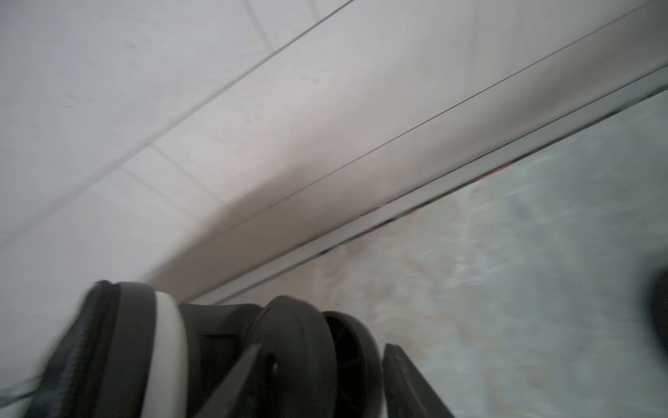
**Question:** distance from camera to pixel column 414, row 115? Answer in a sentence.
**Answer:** Pixel column 414, row 115 sits about 23.0 centimetres away.

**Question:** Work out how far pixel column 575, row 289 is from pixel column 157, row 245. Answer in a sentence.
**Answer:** I get 41.4 centimetres.

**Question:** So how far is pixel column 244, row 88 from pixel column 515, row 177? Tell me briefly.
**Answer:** About 28.1 centimetres.

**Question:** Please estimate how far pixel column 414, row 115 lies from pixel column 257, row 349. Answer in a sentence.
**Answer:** It comes to 23.0 centimetres.

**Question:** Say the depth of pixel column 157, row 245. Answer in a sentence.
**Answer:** I'd say 27.6 centimetres.

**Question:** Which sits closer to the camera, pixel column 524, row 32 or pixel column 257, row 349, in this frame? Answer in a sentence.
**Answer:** Pretty sure it's pixel column 257, row 349.

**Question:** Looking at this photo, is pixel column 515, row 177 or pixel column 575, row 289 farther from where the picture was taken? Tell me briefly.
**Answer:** Looks like pixel column 515, row 177.

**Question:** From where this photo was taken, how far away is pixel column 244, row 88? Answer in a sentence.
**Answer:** That's 17.7 centimetres.

